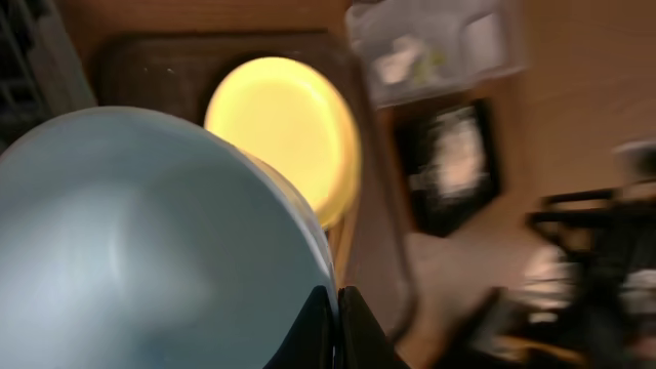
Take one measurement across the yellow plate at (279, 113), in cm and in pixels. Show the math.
True size ≈ 18.5 cm
Edge pixels: (231, 74), (358, 181)
Size in the image = √((358 - 231)² + (181 - 74)²) = 166 px
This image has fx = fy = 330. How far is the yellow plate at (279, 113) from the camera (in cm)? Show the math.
Distance = focal length × true size / size in the image = 330 × 18.5 / 166 = 36.8 cm
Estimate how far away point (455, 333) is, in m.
0.57
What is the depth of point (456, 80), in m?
0.61
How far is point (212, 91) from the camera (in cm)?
31.3
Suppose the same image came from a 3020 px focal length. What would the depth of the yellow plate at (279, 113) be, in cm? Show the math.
Distance = focal length × true size / size in the image = 3020 × 18.5 / 166 = 336.6 cm
